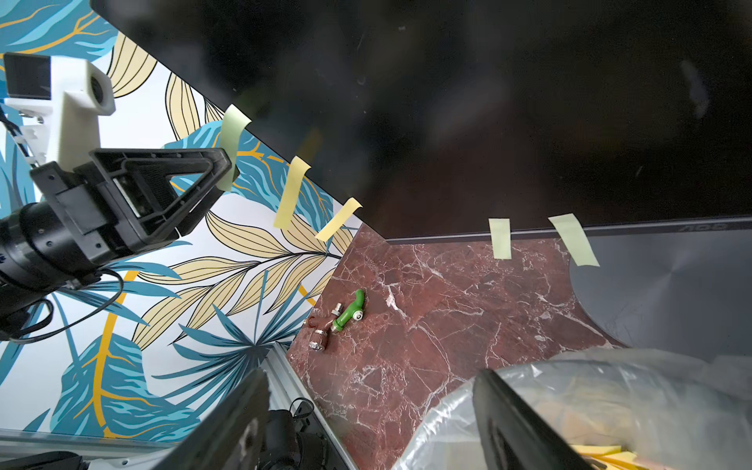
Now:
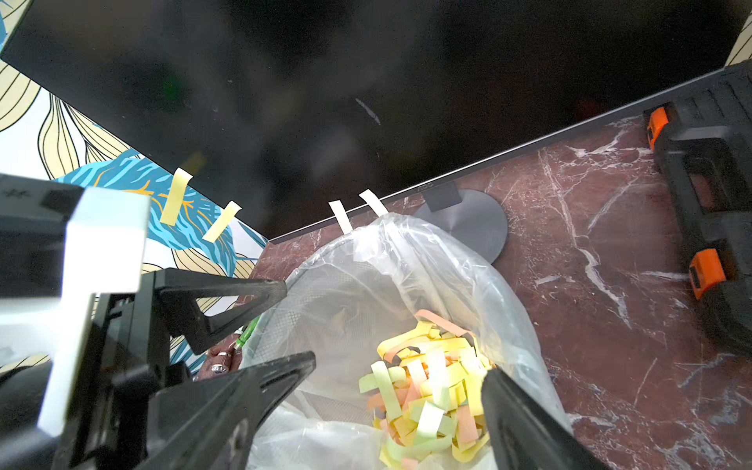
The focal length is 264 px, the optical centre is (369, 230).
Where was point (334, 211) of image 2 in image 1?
[493, 230]
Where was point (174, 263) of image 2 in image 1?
[279, 229]
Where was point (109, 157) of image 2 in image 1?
[222, 113]
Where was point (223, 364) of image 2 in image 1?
[319, 343]
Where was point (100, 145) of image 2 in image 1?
hidden
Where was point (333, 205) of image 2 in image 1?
[495, 222]
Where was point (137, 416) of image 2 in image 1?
moved
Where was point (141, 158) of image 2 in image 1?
hidden
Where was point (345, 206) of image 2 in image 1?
[512, 226]
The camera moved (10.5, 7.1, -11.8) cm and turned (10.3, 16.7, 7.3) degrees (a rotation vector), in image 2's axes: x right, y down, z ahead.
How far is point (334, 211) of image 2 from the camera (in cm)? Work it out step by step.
In image 1: (493, 230)
Lens distortion: small
Without the rotation = (493, 230) rotated by (-10.3, -16.7, -7.3) degrees = (411, 266)
Shift in x = 411 − 334 = 77 px
Pixels from centre = 411 − 369 = 42 px
Depth = (focal length × move right − pixels from centre × move ahead) / shift = (264 × 10.5 − 42 × (-11.8)) / 77 = (2772 − (-495.6)) / 77 = 3267.6 / 77 = 42.4 cm
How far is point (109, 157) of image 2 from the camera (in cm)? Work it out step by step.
In image 1: (222, 113)
Lens distortion: small, but non-square pixels can throw off triangulation
Depth ≈ 58.9 cm
